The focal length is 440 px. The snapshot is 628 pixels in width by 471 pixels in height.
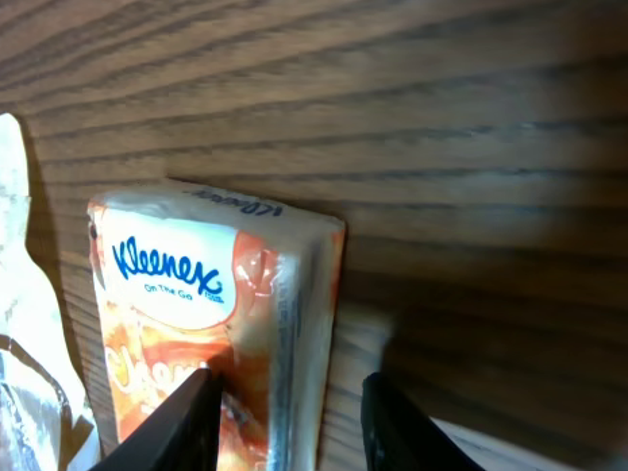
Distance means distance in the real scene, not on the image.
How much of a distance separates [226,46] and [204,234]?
4.2cm

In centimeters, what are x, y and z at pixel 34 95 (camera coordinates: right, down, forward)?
(-8.8, -4.4, 13.2)

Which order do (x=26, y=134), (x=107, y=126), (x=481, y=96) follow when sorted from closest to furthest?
(x=481, y=96)
(x=107, y=126)
(x=26, y=134)

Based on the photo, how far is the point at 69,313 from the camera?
160 mm

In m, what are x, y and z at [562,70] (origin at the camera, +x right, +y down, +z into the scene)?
(0.037, -0.025, 0.067)

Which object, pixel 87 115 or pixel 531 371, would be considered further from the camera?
pixel 87 115

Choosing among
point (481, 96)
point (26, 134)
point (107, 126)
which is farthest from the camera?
point (26, 134)

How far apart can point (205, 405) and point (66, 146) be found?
0.096 metres

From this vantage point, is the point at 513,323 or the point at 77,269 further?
the point at 77,269

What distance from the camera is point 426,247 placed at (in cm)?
8.5

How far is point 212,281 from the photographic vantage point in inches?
3.29

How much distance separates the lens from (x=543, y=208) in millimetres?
74

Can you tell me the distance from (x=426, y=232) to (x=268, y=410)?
47mm

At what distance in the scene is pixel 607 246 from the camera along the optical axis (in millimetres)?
71

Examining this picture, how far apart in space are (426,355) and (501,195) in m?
0.037

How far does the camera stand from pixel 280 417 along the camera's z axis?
88 millimetres

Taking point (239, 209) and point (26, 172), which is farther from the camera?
point (26, 172)

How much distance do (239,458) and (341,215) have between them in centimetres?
5.8

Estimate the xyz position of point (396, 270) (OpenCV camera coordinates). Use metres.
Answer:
(0.017, 0.007, 0.090)

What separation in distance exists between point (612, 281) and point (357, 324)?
0.048m

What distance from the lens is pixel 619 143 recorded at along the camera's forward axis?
0.066m

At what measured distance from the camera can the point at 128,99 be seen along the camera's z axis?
0.370 feet

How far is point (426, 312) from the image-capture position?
0.089 metres
